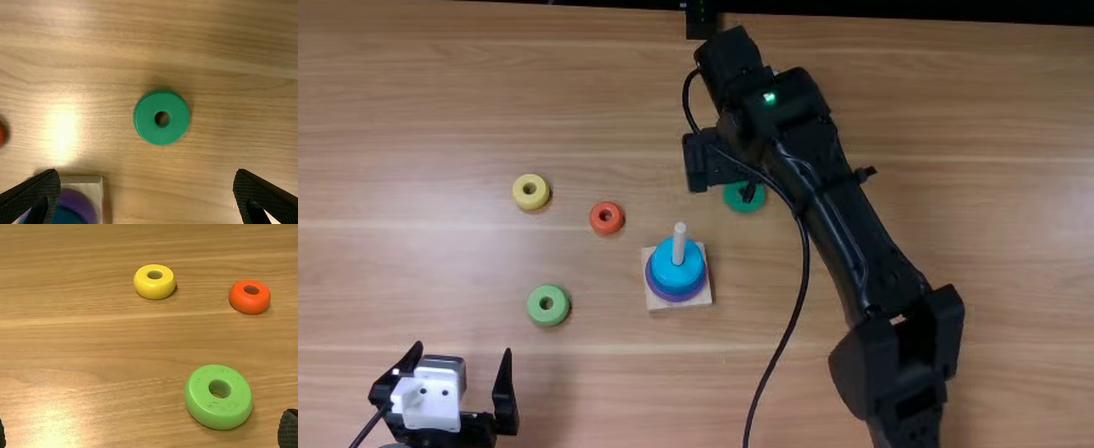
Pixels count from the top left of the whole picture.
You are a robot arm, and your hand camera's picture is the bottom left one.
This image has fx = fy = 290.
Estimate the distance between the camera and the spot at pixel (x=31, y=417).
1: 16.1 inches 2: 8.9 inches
2
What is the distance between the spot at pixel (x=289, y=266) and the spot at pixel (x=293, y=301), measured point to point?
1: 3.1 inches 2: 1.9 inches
1
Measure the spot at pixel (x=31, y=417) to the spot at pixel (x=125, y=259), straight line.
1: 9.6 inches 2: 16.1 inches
1
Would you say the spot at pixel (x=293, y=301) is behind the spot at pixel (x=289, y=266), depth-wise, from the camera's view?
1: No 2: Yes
1
